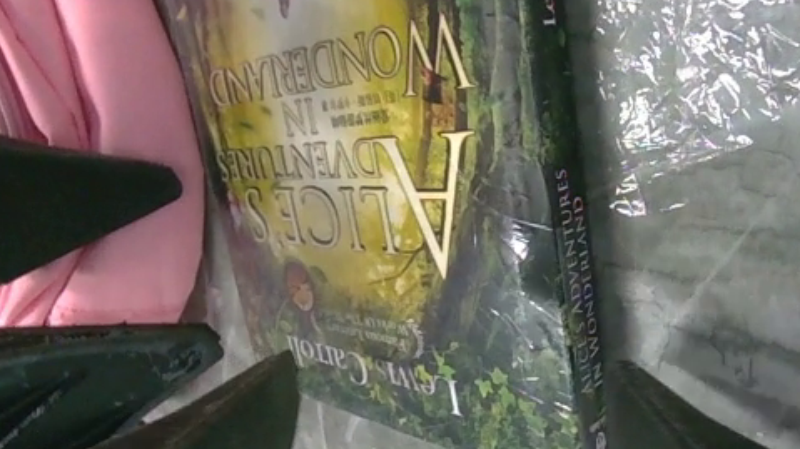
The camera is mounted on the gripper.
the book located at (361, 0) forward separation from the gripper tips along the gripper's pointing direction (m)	0.078
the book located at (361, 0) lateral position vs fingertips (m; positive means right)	-0.022
